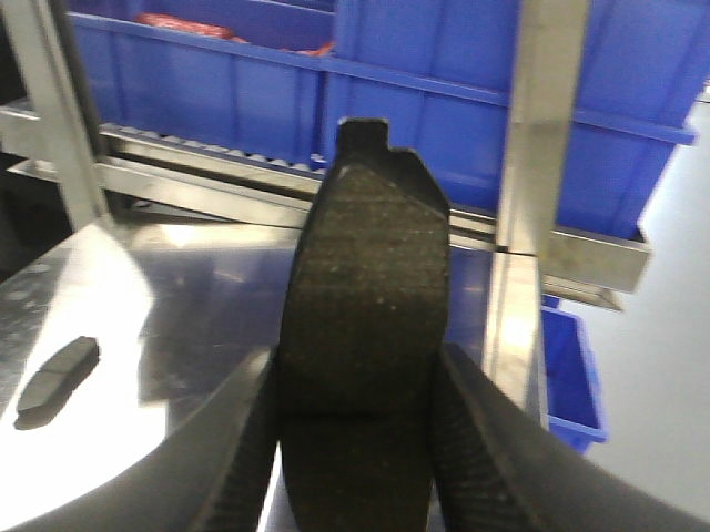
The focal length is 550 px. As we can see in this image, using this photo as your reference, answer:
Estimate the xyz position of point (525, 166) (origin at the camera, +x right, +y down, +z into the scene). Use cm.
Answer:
(19.9, -9.6, 64.9)

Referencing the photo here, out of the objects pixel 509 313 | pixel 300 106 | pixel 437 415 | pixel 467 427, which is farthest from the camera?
pixel 300 106

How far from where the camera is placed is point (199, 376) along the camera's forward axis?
51.7cm

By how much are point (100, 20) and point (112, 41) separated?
0.112 ft

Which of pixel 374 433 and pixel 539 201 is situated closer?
pixel 374 433

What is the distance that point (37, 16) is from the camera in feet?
2.235

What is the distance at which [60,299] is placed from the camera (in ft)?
2.054

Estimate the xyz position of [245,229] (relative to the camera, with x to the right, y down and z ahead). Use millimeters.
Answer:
(-154, -25, 765)

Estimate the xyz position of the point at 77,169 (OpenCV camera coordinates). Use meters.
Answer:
(-0.400, -0.114, 0.790)

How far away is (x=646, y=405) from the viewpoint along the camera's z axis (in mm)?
1630

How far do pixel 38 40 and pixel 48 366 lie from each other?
1.408ft

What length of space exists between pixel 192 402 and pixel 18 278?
32.7 cm

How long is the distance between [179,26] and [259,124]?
0.368 metres

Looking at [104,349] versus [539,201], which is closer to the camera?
[104,349]

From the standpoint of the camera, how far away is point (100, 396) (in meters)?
0.497

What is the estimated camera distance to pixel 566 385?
1.194 metres

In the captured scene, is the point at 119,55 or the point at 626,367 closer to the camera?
the point at 119,55

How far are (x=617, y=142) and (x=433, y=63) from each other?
0.254 metres

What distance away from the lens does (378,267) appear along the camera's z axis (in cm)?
11.0

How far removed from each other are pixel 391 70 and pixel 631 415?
1.348 metres

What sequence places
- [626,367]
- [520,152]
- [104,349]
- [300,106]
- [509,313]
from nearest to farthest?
[104,349] → [509,313] → [520,152] → [300,106] → [626,367]

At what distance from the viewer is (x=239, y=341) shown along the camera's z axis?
0.559 metres

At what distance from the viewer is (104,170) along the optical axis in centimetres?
79.4
